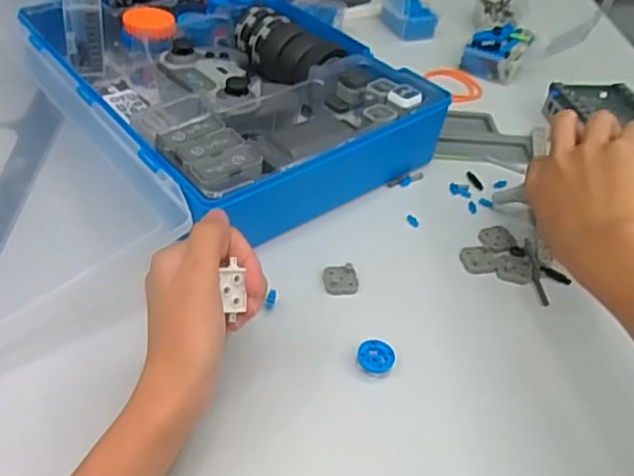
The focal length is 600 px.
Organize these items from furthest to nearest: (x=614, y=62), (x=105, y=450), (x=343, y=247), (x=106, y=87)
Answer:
(x=614, y=62) → (x=106, y=87) → (x=343, y=247) → (x=105, y=450)

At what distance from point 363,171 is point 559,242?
172 mm

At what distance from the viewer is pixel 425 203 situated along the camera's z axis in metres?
0.55

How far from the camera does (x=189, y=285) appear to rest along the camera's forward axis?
30.5 centimetres

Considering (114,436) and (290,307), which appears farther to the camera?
(290,307)

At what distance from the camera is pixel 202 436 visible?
354 millimetres

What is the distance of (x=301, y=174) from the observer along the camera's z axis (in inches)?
18.44

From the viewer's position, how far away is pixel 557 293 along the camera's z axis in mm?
486

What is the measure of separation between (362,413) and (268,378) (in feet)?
0.22

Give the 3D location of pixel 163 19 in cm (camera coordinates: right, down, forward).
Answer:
(-15.9, -22.0, 61.5)

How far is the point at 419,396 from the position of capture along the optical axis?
1.319ft

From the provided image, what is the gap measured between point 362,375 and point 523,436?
0.350 ft

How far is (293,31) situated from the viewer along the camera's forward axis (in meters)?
0.62

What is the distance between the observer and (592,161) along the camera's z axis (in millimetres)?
435

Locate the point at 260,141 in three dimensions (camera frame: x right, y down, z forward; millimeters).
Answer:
(-50, -81, 517)

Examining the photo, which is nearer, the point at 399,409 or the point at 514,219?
the point at 399,409

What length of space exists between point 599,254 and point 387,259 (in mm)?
150

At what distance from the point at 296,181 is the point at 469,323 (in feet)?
0.55

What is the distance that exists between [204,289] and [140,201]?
0.16m

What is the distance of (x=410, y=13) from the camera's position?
0.78m

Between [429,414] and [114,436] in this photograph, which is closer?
[114,436]

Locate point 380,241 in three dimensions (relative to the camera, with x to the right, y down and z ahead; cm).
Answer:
(5.0, 0.5, 50.3)

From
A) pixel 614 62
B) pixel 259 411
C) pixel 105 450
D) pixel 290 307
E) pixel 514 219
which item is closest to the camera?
pixel 105 450
